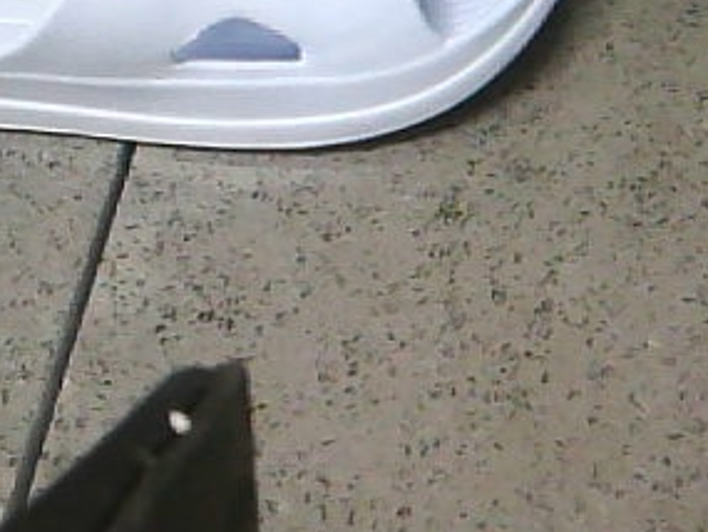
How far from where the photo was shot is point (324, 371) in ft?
0.945

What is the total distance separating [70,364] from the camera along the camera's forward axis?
11.63 inches

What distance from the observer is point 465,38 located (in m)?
0.306

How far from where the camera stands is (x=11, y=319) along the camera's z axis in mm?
303

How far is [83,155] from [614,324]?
0.144 metres

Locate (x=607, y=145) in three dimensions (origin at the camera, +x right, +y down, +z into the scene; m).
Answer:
(0.066, -0.031, 0.315)

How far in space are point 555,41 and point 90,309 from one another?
0.142 meters

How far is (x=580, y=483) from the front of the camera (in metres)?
0.268

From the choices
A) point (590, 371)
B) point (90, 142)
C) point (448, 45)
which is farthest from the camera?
point (90, 142)

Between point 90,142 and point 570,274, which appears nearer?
point 570,274

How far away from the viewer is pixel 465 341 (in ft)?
0.948

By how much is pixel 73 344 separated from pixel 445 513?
96 mm

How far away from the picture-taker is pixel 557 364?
28.3cm

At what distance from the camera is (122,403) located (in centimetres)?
28.9

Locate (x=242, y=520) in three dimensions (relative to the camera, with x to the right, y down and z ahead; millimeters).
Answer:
(-10, 23, 116)

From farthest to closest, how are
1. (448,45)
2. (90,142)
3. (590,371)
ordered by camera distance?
(90,142) → (448,45) → (590,371)

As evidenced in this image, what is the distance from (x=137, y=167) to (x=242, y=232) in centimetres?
3.6

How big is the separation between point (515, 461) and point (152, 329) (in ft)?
0.297

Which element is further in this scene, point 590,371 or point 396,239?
point 396,239

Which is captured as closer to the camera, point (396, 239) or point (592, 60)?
point (396, 239)

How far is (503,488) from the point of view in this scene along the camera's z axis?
26.9 centimetres

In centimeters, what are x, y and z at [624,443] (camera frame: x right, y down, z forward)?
(6.0, 3.9, 27.2)

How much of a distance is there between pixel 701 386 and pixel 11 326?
0.161 m
